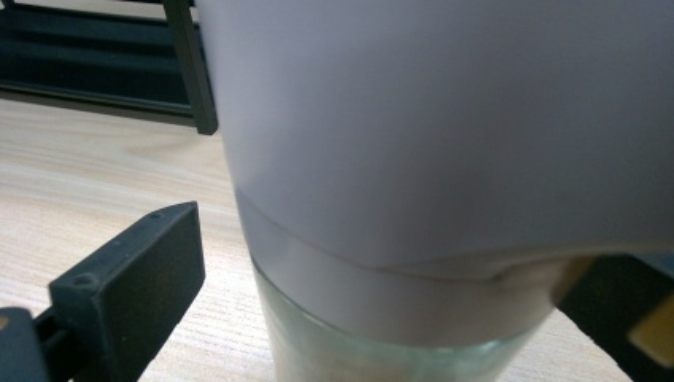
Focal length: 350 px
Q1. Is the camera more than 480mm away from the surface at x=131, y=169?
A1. Nope.

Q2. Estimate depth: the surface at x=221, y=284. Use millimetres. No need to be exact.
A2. Around 157mm.

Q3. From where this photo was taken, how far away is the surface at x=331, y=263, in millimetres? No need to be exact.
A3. Around 37mm.

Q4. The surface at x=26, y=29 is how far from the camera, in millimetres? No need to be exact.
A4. Around 400mm.

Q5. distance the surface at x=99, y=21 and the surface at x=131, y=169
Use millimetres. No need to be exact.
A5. Around 338mm.

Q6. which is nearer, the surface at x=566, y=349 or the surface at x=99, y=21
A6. The surface at x=566, y=349.

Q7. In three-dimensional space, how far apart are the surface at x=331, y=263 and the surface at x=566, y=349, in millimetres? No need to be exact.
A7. Around 148mm.

